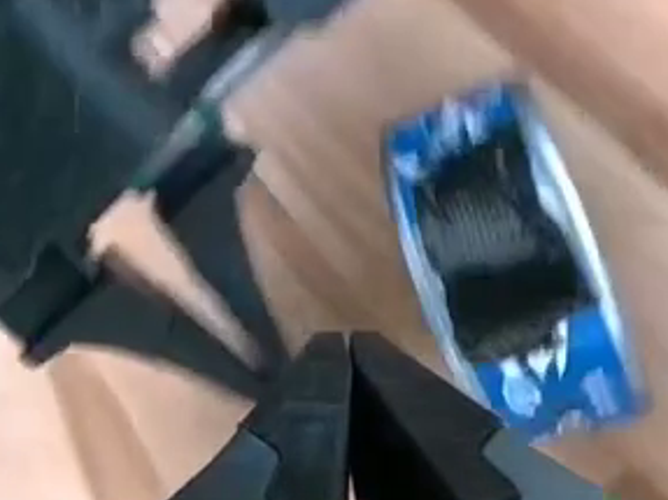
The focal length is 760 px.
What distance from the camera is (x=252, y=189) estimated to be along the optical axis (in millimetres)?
274

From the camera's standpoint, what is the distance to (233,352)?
7.71 inches

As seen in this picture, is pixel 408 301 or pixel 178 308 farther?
pixel 408 301

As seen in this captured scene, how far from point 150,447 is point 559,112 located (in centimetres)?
17.8

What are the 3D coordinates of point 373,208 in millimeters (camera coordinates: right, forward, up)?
(13, 253, 14)

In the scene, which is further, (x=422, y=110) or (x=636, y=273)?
(x=422, y=110)

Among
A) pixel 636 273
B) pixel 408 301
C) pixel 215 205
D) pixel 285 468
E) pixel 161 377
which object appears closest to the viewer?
pixel 285 468

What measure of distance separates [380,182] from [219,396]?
92mm

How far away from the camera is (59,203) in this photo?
0.428ft

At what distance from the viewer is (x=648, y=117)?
0.22 m

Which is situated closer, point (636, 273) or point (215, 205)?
point (215, 205)

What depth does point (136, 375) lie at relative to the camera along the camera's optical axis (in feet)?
0.91

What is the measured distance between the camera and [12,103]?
11.9cm

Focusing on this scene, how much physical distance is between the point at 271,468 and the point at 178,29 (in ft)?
0.90

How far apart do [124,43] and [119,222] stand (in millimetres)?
180

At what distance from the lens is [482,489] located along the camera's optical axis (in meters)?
0.06

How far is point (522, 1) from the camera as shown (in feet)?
0.81

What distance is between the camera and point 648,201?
0.719 ft

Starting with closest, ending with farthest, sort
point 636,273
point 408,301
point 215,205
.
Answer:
point 215,205
point 636,273
point 408,301

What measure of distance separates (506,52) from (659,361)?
0.11 m

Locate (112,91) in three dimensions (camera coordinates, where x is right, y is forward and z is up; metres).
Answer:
(-0.038, 0.125, 0.027)

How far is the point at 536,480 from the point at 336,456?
1.7cm

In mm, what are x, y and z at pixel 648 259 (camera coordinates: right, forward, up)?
(87, 216, -2)
